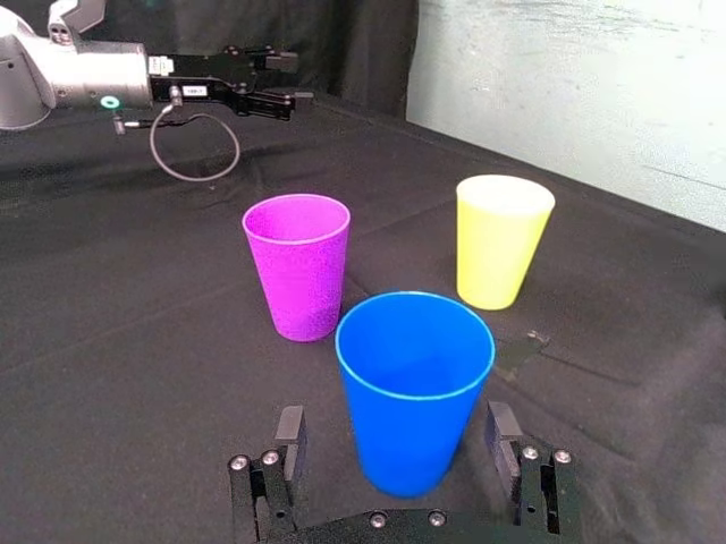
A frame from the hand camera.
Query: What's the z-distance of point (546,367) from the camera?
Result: ~279 mm
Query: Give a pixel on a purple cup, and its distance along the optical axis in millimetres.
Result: (298,266), 252 mm
